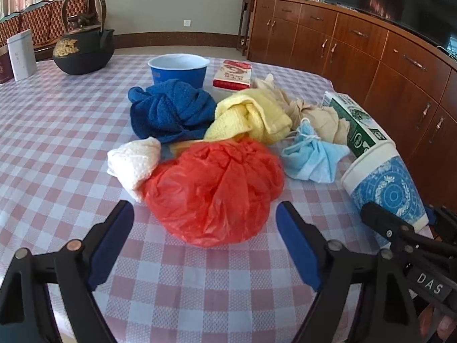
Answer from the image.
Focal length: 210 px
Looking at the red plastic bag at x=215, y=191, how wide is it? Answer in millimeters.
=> Best guess: 66 mm.
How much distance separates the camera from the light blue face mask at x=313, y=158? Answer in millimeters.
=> Close to 168 mm.
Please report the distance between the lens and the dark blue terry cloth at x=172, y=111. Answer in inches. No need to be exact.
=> I'd say 8 in.
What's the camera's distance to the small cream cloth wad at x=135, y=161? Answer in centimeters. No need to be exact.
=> Close to 13 cm.
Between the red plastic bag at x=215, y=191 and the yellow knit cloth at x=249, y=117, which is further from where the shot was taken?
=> That's the yellow knit cloth.
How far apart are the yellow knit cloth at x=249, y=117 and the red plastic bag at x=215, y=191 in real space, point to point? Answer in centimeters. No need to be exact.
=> Somewhere around 8 cm.
